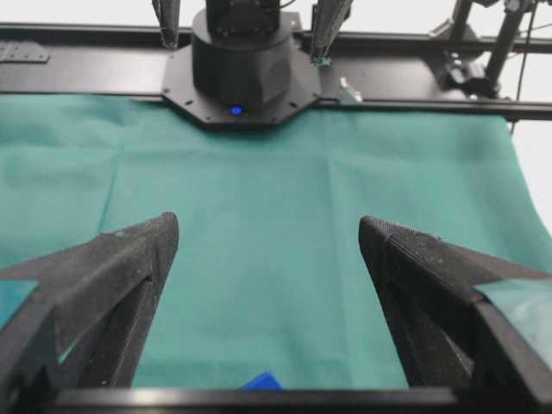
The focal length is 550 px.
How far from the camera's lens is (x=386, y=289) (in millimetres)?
143

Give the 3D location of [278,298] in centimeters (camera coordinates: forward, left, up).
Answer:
(49.5, -1.1, -8.6)

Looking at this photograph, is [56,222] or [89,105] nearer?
[56,222]

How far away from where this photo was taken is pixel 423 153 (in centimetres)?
63.7

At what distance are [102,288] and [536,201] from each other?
1.922 ft

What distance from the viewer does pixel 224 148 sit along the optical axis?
62.6 centimetres

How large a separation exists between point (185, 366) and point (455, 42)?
0.604 m

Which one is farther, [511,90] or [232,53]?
[511,90]

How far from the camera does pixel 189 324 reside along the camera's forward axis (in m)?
0.474

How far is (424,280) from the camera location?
11.3 cm

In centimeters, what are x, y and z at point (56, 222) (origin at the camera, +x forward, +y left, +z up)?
(54.5, 20.9, -1.8)

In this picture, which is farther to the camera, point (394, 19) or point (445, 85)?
point (394, 19)

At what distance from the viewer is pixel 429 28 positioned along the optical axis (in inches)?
32.95

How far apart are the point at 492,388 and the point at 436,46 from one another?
780 mm

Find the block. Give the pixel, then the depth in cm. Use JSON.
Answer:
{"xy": [263, 379], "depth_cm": 43.7}

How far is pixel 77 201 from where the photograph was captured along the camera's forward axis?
566 millimetres

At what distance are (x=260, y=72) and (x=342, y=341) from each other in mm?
319

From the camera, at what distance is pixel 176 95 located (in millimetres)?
658
